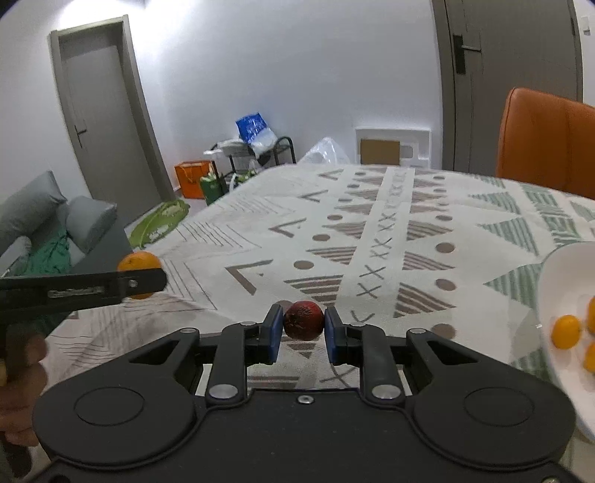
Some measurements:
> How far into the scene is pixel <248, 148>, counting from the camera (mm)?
Depth: 1891 millimetres.
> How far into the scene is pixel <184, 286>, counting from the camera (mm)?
Depth: 258 millimetres.
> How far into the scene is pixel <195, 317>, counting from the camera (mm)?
Depth: 222 millimetres.
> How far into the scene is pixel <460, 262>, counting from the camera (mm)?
Depth: 222 millimetres.
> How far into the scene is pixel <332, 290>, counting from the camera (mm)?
Depth: 223 millimetres.
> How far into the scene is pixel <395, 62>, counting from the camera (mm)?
Depth: 1239 millimetres.
